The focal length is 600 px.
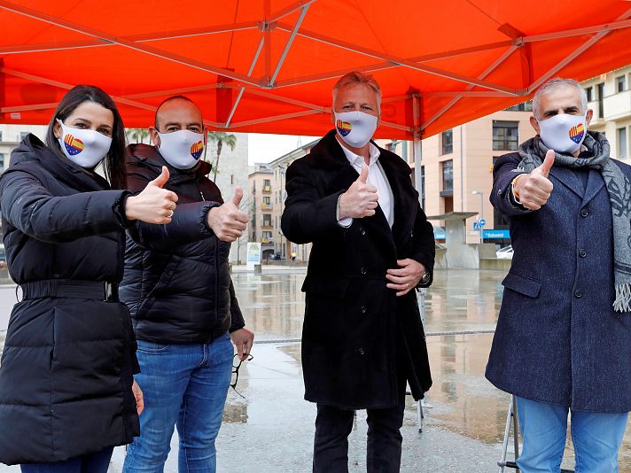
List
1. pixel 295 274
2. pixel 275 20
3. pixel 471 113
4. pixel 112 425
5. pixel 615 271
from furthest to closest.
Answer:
pixel 295 274 > pixel 471 113 > pixel 275 20 > pixel 615 271 > pixel 112 425

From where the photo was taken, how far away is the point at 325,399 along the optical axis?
99.6 inches

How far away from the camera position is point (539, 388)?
2333 mm

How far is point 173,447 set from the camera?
431cm

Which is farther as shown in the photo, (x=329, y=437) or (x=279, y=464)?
(x=279, y=464)

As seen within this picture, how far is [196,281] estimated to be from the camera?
259cm

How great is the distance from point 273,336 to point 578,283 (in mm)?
7557

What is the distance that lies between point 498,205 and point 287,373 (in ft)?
15.4

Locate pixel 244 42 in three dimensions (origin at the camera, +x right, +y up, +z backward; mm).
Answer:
(-517, 1409, -4323)

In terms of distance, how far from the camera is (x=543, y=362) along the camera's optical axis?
7.69 ft

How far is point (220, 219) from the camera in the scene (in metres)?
1.92

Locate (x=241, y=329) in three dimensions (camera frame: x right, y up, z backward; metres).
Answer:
(-0.39, -0.49, -3.17)

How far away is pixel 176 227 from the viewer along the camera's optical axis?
2095 mm

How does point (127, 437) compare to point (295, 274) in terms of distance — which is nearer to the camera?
point (127, 437)

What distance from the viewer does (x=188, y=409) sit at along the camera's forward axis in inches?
108

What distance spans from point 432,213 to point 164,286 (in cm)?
5379

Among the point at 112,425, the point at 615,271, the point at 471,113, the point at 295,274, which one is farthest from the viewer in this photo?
the point at 295,274

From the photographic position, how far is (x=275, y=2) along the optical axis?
3.63 metres

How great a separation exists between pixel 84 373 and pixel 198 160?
131cm

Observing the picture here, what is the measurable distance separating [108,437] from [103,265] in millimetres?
546

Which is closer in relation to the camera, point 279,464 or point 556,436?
point 556,436

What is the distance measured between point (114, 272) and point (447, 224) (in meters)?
29.4

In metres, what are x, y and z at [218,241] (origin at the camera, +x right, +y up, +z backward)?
(-0.44, -0.02, -2.71)
